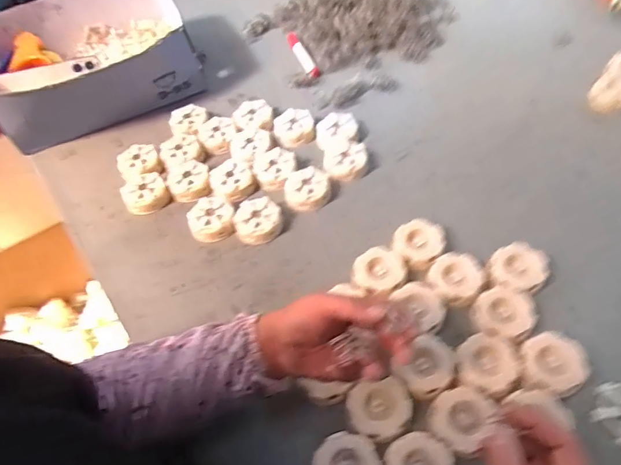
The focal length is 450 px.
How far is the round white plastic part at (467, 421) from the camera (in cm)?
43.1
